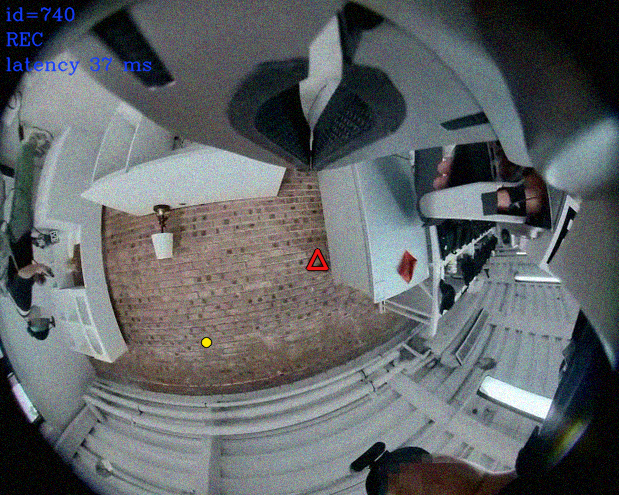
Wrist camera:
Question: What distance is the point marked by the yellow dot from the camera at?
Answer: It's roughly 958 millimeters from the lens.

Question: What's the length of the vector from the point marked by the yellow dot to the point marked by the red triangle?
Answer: roughly 1209 millimeters

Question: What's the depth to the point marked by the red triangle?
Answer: Estimated at 1241 millimeters.

